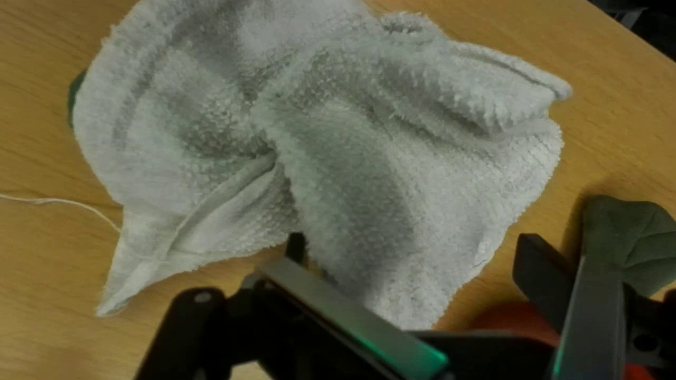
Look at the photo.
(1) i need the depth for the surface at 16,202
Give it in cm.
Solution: ~18.2 cm
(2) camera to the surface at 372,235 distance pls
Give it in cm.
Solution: ~16.3 cm
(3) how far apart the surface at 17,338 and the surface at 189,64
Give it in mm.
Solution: ~163 mm
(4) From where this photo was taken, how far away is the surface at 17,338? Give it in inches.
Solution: ~7.6 in
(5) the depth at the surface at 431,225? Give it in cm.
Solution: ~17.7 cm
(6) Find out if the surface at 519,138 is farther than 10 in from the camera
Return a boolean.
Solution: False
